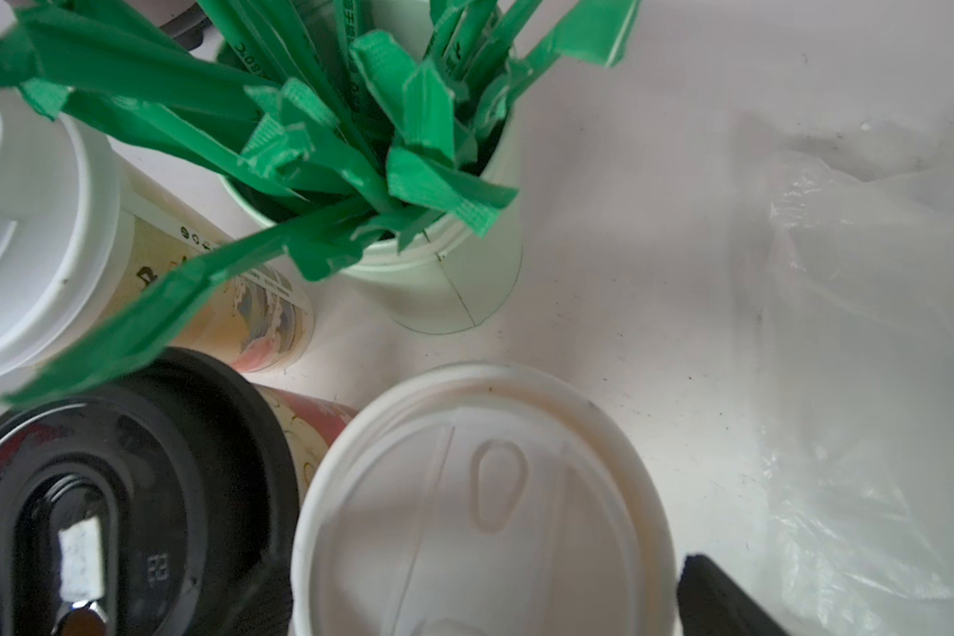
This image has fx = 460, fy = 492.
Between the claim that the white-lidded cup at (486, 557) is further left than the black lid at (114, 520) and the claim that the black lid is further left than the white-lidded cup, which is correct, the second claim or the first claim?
the second claim

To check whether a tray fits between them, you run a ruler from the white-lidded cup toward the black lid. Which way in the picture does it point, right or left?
left

